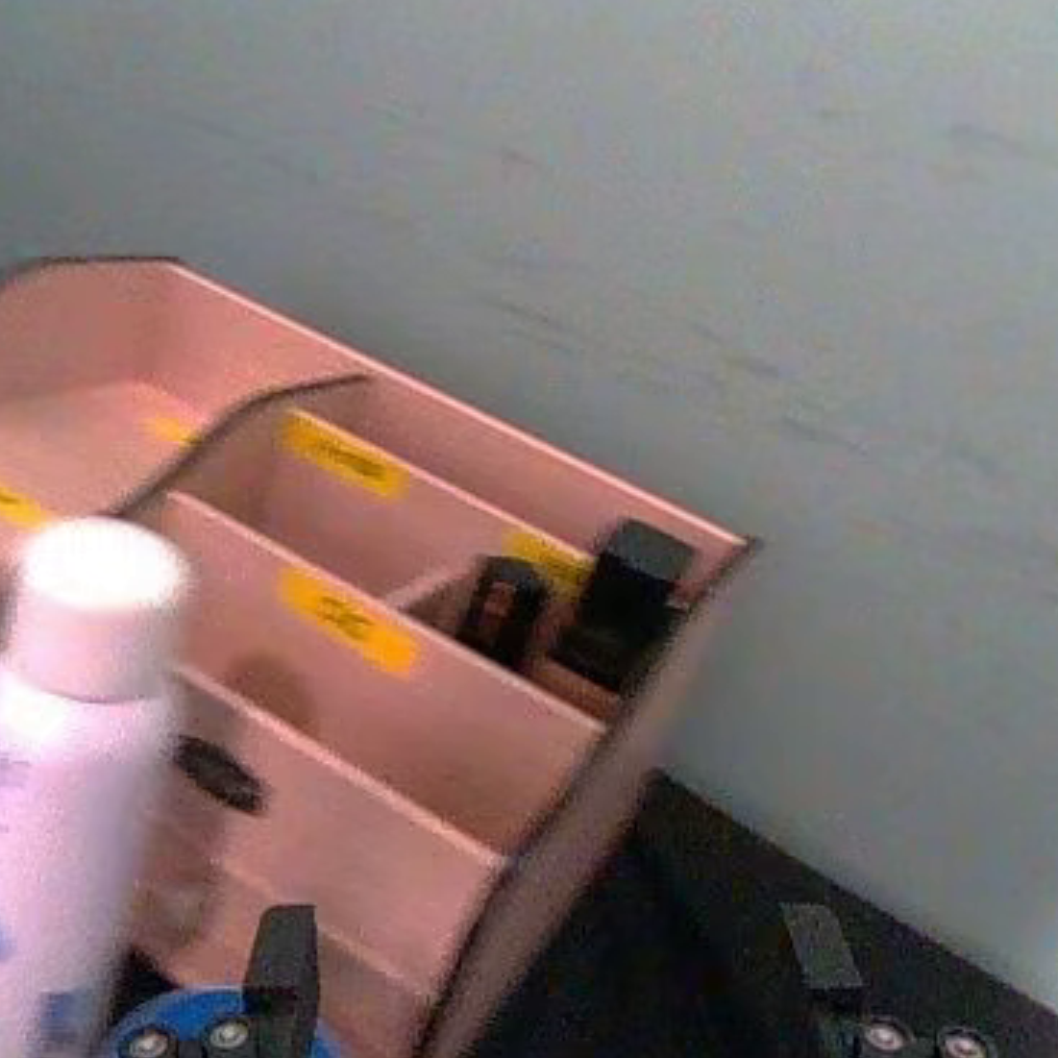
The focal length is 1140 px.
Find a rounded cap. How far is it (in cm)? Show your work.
Location: (102, 586)
Endpoints: (68, 696), (118, 522)
Span in pixels = √((118 − 68)² + (696 − 522)²) = 181 px
Real span ≈ 3.9 cm
Depth = focal length × real span / span in pixels = 1140 × 3.9 / 181 = 24.6 cm
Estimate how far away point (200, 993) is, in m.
0.255
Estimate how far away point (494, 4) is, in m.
0.472
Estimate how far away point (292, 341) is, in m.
0.460
